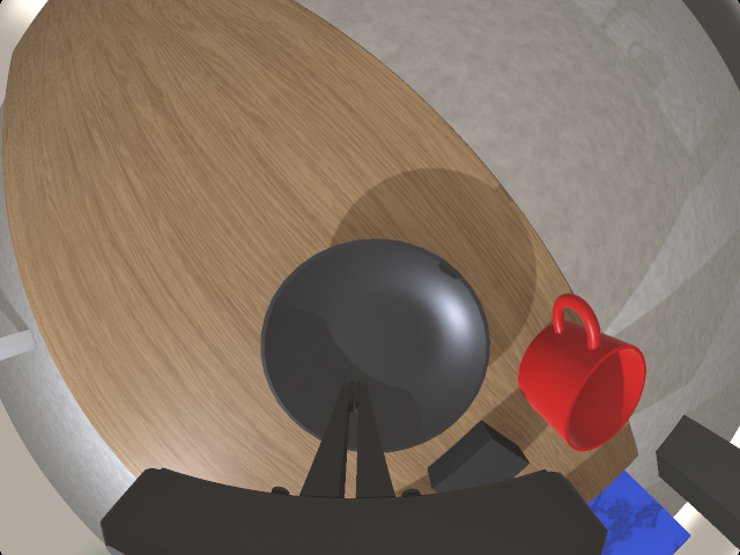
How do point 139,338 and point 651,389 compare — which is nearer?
point 139,338

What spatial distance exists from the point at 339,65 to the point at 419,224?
0.15m

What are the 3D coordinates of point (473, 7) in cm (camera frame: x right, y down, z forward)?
(41.9, -109.3, 73.7)

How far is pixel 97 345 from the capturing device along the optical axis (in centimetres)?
22.1

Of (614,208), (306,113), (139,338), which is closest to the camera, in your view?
(306,113)

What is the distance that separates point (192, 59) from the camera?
19.1cm

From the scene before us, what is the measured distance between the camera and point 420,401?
0.679 feet

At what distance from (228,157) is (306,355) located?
0.562 feet

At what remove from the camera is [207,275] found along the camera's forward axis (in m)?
0.21

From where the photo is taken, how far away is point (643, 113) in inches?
29.63

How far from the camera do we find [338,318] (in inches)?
8.17

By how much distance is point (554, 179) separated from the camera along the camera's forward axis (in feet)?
2.64

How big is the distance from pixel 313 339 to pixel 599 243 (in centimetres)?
109.7

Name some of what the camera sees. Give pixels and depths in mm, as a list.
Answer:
- bowl [376,339]: 209 mm
- mug [569,368]: 154 mm
- box [476,460]: 190 mm

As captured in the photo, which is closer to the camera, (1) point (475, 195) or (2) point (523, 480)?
(2) point (523, 480)

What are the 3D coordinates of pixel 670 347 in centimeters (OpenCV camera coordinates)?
(154.1, 35.9, 85.5)

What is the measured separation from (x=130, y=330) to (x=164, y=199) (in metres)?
0.14

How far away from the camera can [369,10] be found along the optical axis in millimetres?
751
